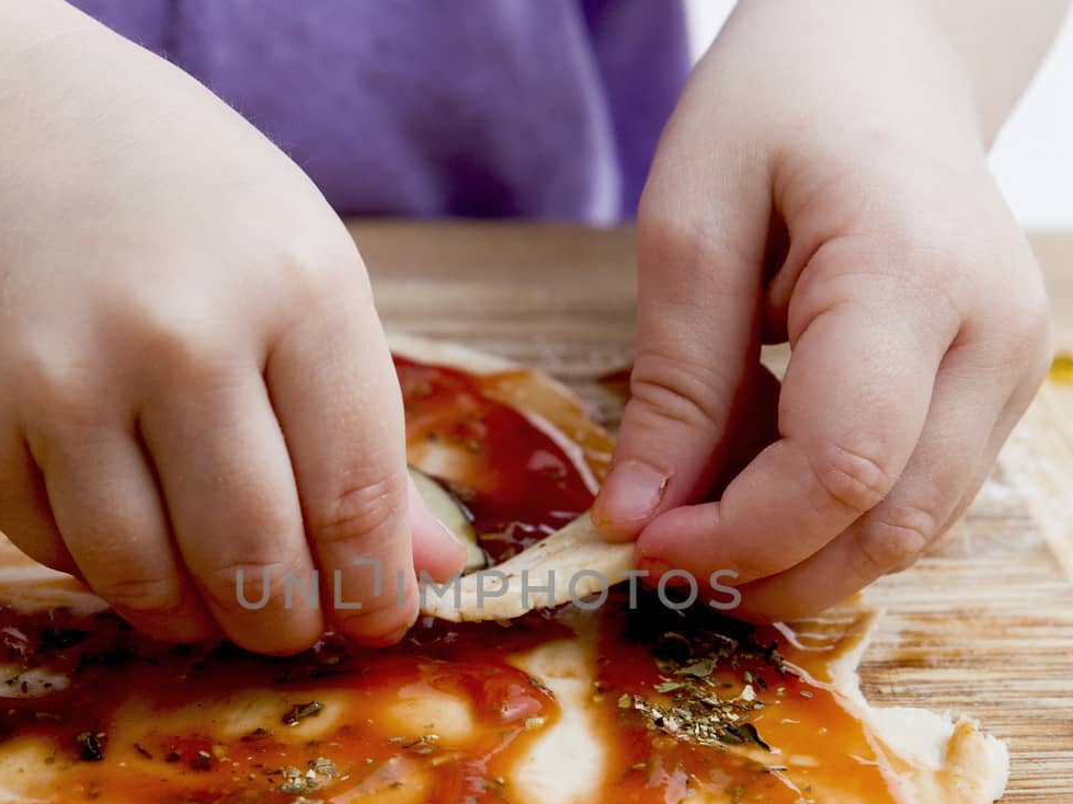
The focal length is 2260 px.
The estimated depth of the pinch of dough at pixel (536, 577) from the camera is 0.333 m.
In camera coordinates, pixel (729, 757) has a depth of 0.314 m.
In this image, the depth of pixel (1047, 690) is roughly 0.348 m.
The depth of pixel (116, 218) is 0.273 m.
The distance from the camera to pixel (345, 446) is 0.287 m.
